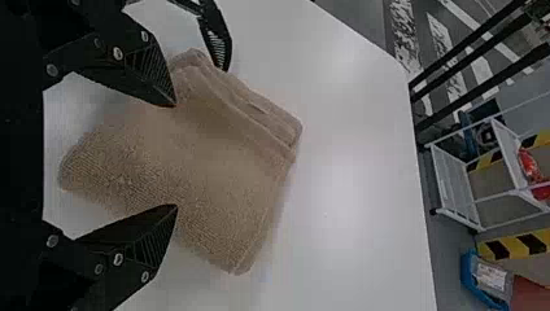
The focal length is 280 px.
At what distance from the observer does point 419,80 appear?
1.98 meters

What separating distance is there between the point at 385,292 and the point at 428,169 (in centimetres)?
195.4

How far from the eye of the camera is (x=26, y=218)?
3.64 inches

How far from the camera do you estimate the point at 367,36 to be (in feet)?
8.59

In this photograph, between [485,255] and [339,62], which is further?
[485,255]

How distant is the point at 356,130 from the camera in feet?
1.55

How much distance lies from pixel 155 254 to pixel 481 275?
80.90 inches

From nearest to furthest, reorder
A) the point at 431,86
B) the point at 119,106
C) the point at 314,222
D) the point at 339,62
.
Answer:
the point at 119,106 → the point at 314,222 → the point at 339,62 → the point at 431,86

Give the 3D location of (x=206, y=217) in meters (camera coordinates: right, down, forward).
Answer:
(-0.069, 0.060, 0.268)

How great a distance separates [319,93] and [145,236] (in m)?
0.38

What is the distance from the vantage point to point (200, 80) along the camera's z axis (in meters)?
0.32

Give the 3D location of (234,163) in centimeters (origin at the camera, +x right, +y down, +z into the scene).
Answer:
(-4.9, 1.0, 30.7)

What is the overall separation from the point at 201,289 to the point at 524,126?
2.49 meters

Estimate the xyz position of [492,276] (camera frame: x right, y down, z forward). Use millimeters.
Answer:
(1248, 717, 1634)

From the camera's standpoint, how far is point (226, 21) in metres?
0.44

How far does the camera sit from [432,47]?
11.064 ft

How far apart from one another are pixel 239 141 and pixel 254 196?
2.58 inches

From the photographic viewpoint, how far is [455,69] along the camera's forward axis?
2082 millimetres

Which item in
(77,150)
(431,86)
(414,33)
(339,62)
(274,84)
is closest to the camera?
(77,150)

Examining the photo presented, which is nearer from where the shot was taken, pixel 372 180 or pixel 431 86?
pixel 372 180

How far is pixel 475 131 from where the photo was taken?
231.3cm

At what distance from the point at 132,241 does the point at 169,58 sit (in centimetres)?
28.0

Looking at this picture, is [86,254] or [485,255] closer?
[86,254]
